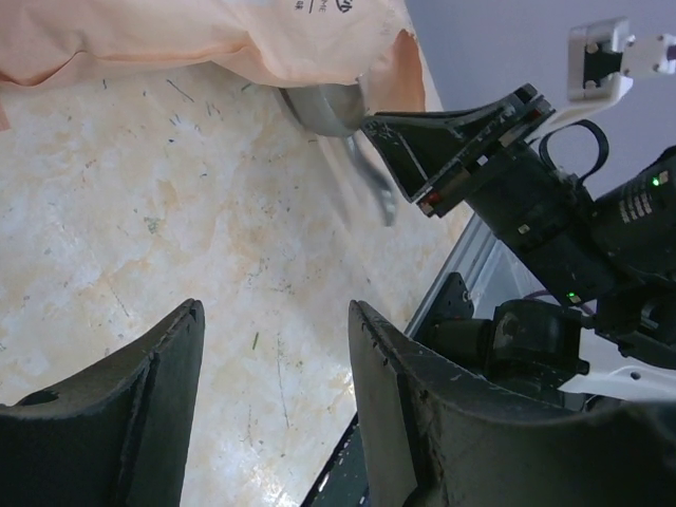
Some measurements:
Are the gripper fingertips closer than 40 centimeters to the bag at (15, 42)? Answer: Yep
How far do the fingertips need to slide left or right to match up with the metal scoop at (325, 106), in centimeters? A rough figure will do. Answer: Right by 4 centimeters
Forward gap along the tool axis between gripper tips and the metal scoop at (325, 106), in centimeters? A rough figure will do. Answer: 25 centimeters
